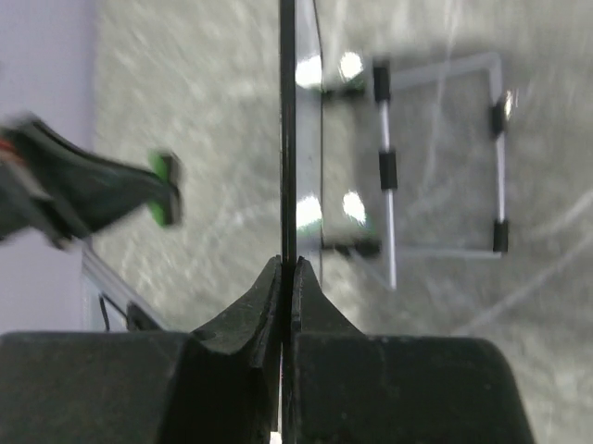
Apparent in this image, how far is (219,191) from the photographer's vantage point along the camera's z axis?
0.482 metres

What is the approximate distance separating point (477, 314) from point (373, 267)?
101 millimetres

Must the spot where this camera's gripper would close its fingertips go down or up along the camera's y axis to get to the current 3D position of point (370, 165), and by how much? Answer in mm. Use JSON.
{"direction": "up", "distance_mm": 71}

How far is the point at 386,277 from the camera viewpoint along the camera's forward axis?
35.7cm

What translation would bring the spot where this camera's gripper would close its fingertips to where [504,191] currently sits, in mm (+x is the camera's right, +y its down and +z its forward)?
(161, -41, 131)

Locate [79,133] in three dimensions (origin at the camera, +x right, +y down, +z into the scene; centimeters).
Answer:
(-41.5, -16.0, 66.6)

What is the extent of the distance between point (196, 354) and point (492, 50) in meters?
0.309

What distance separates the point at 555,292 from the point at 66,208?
0.383m

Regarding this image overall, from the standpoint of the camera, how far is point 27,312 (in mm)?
750

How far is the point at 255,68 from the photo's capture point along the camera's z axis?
1.330 ft

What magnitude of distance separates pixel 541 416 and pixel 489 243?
0.489 ft

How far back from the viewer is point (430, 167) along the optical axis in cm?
31.1

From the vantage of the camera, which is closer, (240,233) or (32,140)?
(32,140)

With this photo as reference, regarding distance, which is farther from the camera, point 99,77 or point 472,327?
point 99,77

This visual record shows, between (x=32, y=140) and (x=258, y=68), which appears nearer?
(x=32, y=140)

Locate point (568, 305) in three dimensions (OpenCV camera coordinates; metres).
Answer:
(0.198, 0.064, 0.269)

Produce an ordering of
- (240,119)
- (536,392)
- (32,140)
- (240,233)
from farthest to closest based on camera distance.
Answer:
(240,233), (240,119), (536,392), (32,140)

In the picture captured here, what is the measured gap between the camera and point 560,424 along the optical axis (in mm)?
288

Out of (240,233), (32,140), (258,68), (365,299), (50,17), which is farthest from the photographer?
(50,17)

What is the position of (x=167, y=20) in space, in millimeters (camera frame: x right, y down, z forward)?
(-181, -265, 479)

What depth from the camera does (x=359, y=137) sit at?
0.346 metres

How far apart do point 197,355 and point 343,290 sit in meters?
0.363

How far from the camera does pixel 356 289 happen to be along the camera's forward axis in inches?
15.00

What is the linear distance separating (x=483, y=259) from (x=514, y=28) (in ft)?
0.575

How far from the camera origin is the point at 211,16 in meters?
0.429

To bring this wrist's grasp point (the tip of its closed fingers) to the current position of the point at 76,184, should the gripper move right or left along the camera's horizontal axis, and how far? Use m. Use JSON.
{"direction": "left", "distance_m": 0.178}

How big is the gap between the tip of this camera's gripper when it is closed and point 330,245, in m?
0.243
